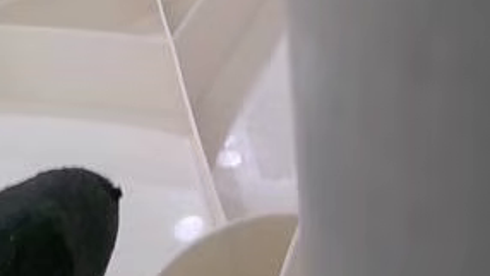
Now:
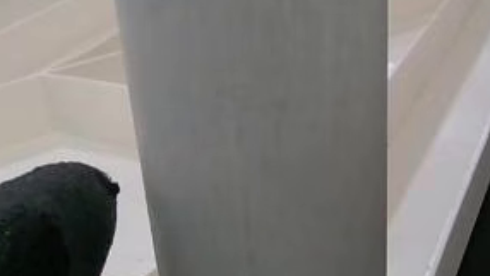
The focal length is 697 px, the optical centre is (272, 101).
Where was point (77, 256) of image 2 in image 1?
on the gripper
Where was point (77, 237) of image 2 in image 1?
on the gripper
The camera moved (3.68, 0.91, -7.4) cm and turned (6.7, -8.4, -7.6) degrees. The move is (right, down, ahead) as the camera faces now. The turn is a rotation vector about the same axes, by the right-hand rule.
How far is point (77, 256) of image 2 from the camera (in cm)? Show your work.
In image 1: it moves with the camera, so can't triangulate
Depth by eye ≈ 8.7 cm
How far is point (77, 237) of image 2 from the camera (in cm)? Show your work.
In image 1: it moves with the camera, so can't triangulate
Depth by eye ≈ 8.7 cm
